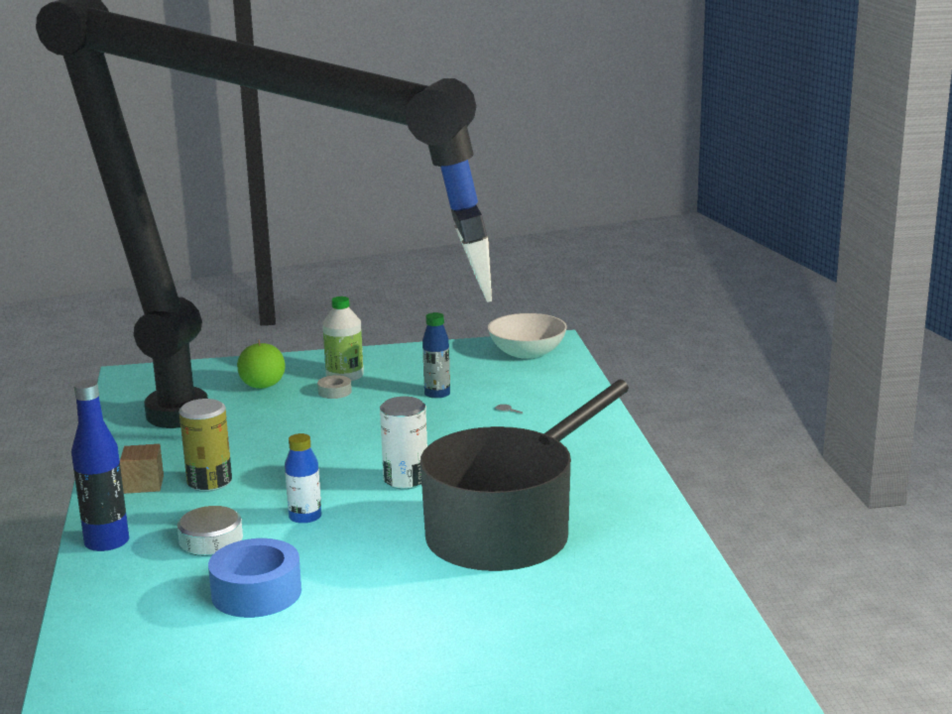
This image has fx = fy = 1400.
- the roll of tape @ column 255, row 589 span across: 0.11 m
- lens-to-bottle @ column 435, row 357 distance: 2.31 m
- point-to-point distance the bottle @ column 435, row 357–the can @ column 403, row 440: 0.33 m
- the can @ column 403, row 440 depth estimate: 2.00 m
